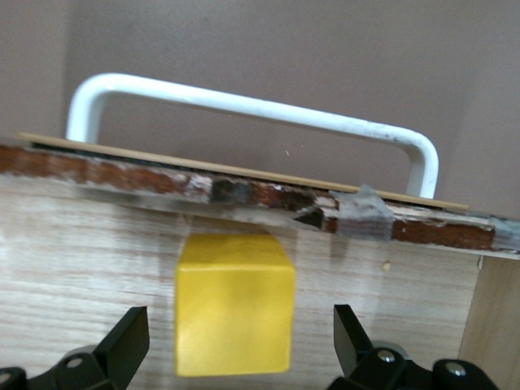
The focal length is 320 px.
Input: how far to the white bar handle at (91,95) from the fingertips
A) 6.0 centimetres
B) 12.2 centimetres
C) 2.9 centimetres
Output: B
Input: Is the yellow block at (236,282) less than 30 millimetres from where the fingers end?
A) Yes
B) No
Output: B
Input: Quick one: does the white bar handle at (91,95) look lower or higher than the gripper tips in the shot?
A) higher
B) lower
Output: A
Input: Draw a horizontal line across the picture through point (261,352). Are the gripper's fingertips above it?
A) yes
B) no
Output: A
